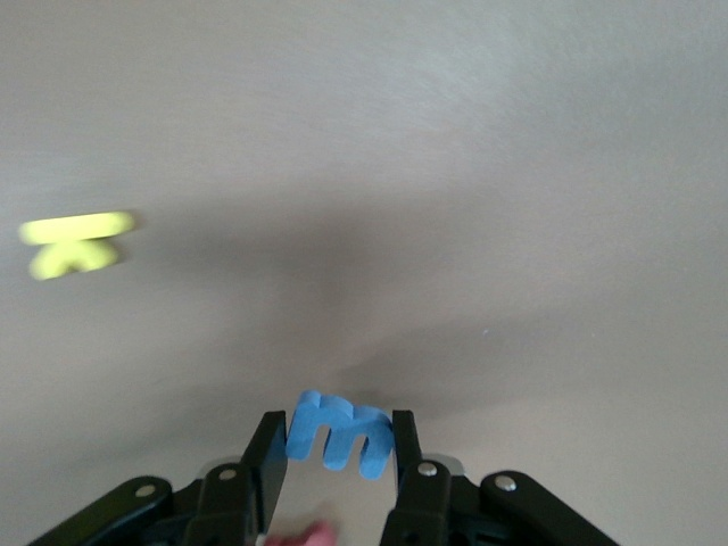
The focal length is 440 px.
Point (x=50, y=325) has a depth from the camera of 18 centimetres.
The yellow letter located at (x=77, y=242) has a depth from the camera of 16 centimetres.
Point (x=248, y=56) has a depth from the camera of 15 centimetres.
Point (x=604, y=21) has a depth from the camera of 15 centimetres.
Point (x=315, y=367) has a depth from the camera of 18 centimetres.
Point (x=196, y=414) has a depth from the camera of 19 centimetres.
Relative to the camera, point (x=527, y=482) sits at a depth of 11 centimetres.
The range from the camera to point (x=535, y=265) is 17 centimetres.
